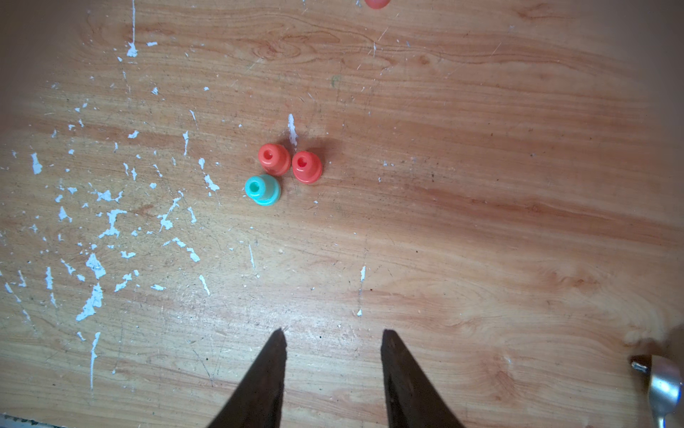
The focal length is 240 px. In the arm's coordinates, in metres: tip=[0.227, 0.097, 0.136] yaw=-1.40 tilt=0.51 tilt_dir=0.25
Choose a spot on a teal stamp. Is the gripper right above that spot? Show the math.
Teal stamp: at (262, 189)
Spot straight below the gripper: (342, 274)
Error right in the image: about -0.063 m
Error up in the image: about 0.068 m
Image right, in the arm's axes = (cos(yaw), sin(yaw)) = (cos(-1.40), sin(-1.40)) = (0.170, -0.985)
Image up, in the arm's axes = (-sin(yaw), cos(yaw)) = (0.985, 0.170)
Move = error right * image right + error up * image up = -0.063 * (0.170, -0.985) + 0.068 * (0.985, 0.170) = (0.056, 0.074) m
New position = tip + move = (0.227, 0.097) + (0.056, 0.074) = (0.283, 0.171) m
Length of the move = sqrt(0.056^2 + 0.074^2) = 0.093 m
Lined up (within 0.02 m)? 0.093 >= 0.02, so no
